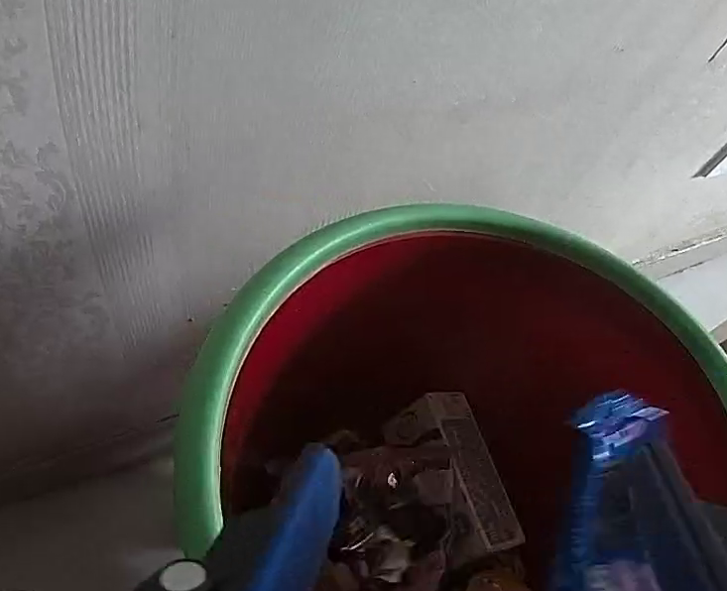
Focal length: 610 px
- Answer this for the image: point (268, 66) closer to the camera than point (117, 387)? Yes or no?
- Yes
- How far away from the viewer does point (378, 571) sit? Use a full sentence.
- In camera coordinates, point (378, 571) has a depth of 0.334 meters.
- Which sits further from the lens, point (703, 388) or point (104, 254)? Use a full sentence.
- Of the pair point (104, 254) and point (703, 388), the one farther out is point (104, 254).
- Are the camera and point (667, 495) less than 0.22 meters apart? Yes or no?
- Yes
- How much is the distance from point (3, 418) to point (117, 387)? Use a full sentence.
- Taking depth into account, point (3, 418) and point (117, 387) are 0.106 meters apart.
- Tell me how far it is between point (378, 571) and point (667, 495). Tell me briefly.
- Straight-line distance, point (378, 571) to point (667, 495): 0.280 meters.
